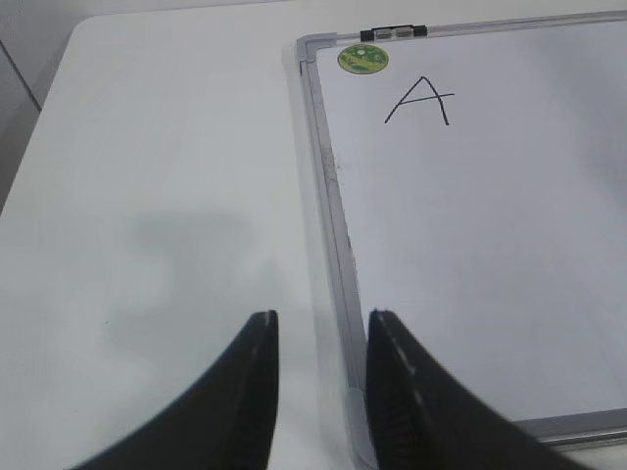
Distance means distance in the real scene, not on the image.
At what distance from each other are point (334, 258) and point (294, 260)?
3.2 centimetres

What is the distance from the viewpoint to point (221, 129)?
0.474 metres

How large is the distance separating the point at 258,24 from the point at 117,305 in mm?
387

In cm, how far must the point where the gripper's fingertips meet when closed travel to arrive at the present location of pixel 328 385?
20.9

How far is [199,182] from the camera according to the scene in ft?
1.415

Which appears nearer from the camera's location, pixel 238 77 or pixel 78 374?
pixel 78 374

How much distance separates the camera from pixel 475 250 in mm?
370

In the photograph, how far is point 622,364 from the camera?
0.312 metres

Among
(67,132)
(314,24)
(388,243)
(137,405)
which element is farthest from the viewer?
(314,24)

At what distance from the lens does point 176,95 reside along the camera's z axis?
508mm

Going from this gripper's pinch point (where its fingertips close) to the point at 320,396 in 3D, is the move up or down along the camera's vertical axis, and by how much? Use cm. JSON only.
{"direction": "down", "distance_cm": 7.9}

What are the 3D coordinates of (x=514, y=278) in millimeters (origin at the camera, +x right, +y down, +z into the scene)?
(147, 44, 354)

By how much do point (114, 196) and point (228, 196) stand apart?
3.95 inches

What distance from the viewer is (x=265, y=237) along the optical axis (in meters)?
0.392

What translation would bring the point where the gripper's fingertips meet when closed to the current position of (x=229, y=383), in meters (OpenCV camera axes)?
(-0.017, -0.007, -0.037)

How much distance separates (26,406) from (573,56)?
589mm

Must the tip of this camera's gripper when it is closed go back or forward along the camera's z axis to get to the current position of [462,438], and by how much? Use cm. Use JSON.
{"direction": "back", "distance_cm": 5.1}

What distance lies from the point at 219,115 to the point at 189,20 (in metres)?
0.189

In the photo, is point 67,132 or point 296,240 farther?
point 67,132

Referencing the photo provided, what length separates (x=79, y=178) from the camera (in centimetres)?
43.8

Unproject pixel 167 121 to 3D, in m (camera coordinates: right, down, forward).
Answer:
(-0.146, -0.097, 0.483)

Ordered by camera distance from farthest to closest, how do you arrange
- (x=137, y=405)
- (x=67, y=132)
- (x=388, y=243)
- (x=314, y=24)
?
(x=314, y=24)
(x=67, y=132)
(x=388, y=243)
(x=137, y=405)

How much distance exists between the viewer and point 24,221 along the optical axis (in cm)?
40.8

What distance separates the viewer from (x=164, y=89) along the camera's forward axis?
0.515 meters

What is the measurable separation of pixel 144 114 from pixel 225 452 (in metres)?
0.477

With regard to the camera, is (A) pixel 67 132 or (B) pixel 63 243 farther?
(A) pixel 67 132

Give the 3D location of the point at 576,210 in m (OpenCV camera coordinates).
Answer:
(0.213, -0.007, 0.393)
